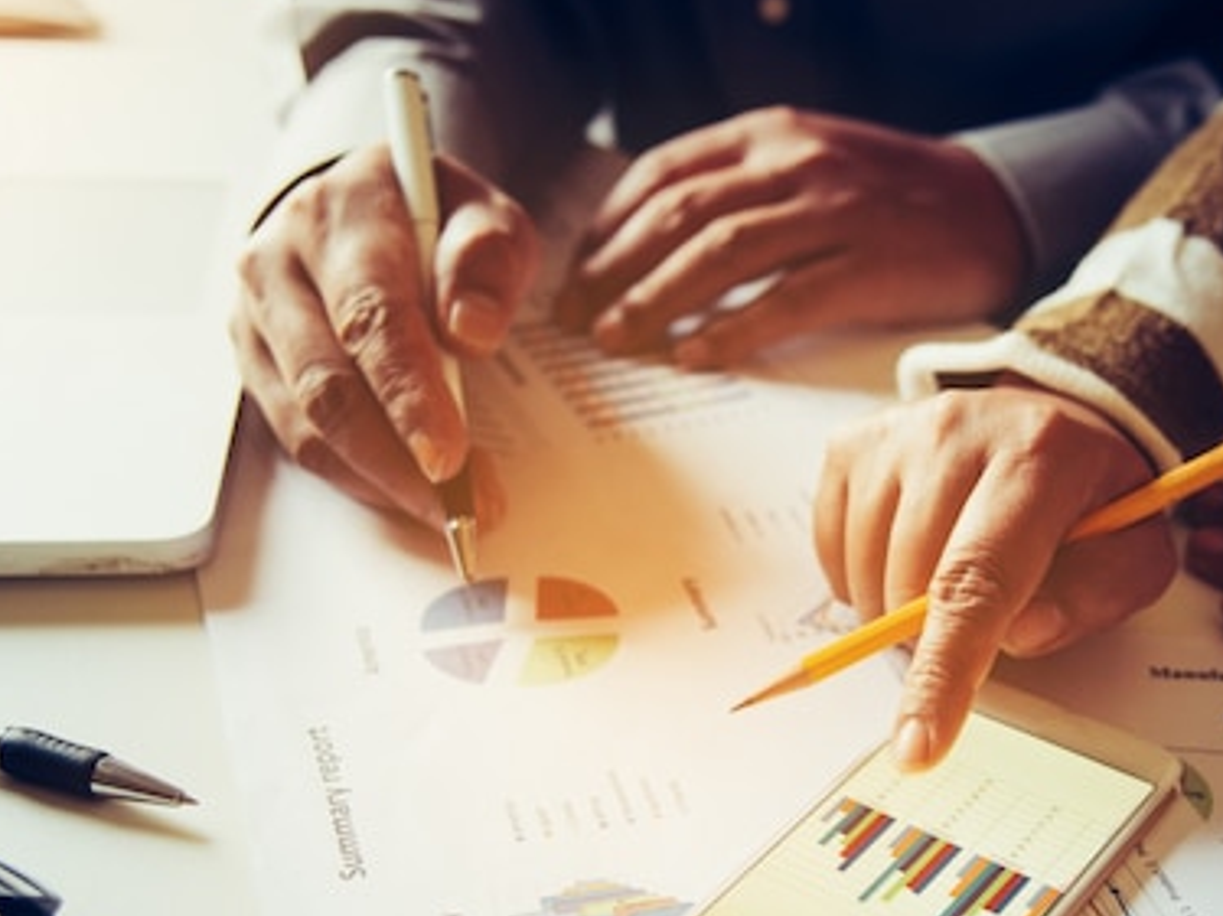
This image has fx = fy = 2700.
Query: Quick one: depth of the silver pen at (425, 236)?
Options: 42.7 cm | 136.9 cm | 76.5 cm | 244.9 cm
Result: 76.5 cm
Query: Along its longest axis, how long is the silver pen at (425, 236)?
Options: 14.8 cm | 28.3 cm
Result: 14.8 cm
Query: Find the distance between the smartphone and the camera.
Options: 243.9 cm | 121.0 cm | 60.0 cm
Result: 60.0 cm
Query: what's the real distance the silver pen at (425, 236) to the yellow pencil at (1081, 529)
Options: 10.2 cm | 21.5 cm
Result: 21.5 cm
